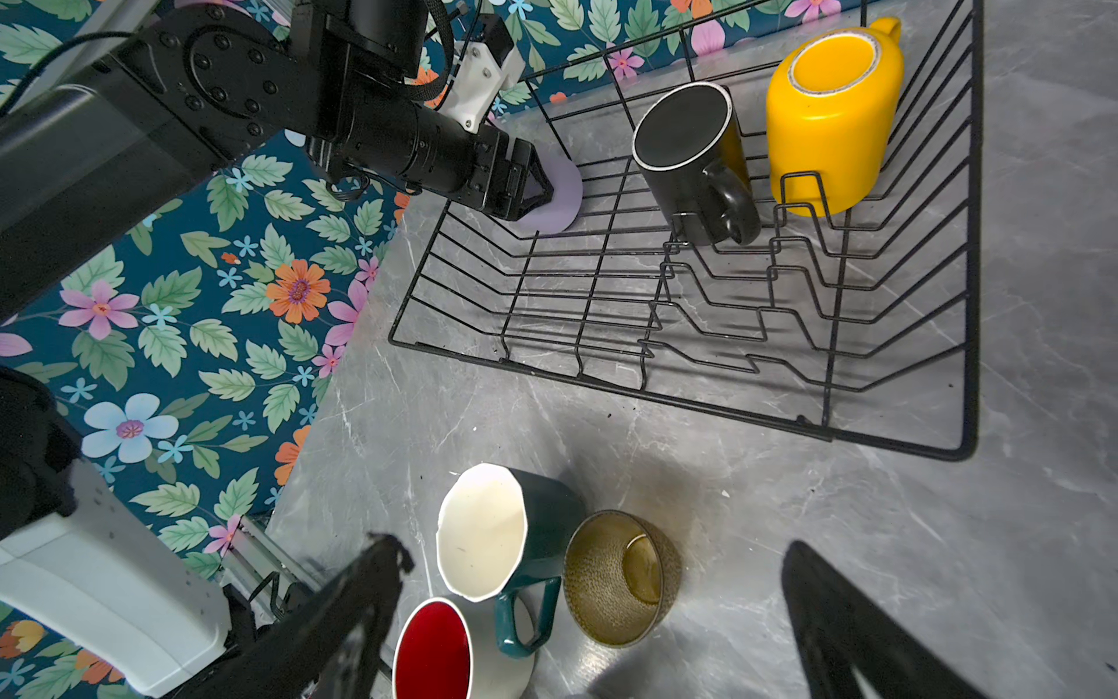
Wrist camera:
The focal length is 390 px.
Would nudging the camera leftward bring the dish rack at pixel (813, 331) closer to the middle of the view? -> no
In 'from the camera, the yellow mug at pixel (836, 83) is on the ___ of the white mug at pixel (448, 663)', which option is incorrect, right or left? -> left
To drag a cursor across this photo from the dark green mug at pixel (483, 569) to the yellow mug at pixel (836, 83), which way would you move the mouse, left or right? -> right
